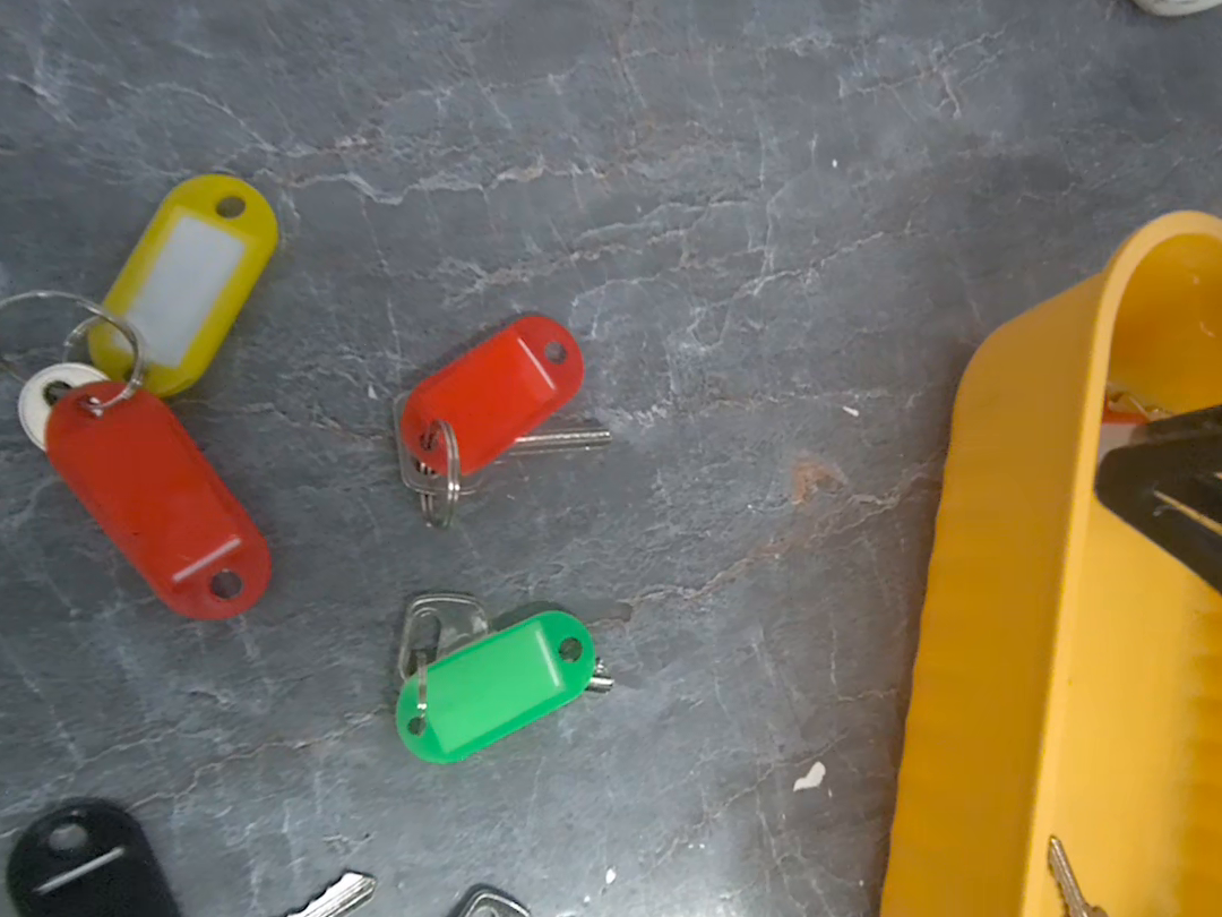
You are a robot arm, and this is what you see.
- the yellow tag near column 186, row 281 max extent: 40 millimetres
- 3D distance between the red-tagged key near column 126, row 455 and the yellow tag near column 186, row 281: 36 millimetres
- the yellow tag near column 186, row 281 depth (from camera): 155 millimetres
